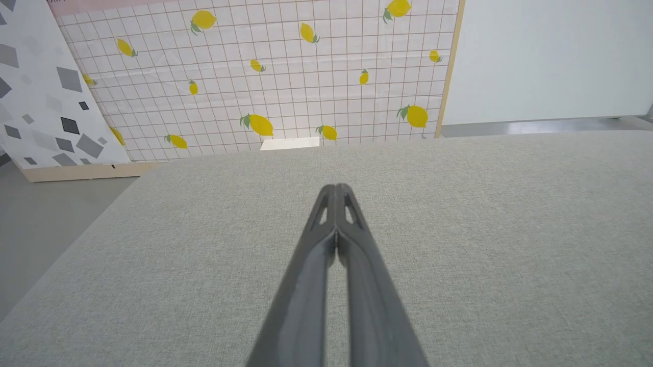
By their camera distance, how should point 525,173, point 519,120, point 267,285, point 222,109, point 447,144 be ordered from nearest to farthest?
point 267,285, point 525,173, point 447,144, point 222,109, point 519,120

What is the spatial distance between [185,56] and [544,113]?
61.28 inches

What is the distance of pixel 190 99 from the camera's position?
0.90 m

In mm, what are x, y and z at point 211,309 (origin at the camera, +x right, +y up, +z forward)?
(-100, -119, 215)

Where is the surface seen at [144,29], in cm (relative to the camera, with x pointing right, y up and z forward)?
(-57.5, 46.2, 76.7)

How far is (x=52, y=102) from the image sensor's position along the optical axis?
0.89 meters

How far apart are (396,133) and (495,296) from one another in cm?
84.5

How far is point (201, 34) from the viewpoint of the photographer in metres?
0.78

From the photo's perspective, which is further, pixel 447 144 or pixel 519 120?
pixel 519 120

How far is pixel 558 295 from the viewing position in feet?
0.66

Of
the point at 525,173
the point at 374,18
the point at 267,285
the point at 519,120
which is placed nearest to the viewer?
the point at 267,285

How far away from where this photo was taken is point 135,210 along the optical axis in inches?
13.75

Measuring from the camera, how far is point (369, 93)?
0.90m

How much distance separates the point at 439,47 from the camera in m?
0.82

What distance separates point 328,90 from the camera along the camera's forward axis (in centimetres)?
89.4

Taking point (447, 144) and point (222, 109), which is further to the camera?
point (222, 109)

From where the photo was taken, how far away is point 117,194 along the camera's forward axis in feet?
3.37

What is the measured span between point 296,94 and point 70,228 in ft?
3.24

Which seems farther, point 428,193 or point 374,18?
point 374,18

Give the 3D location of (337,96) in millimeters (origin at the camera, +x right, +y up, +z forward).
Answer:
(46, 286, 907)

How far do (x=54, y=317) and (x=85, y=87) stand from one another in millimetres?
990

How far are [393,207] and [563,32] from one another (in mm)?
1262

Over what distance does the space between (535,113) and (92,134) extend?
1956 mm
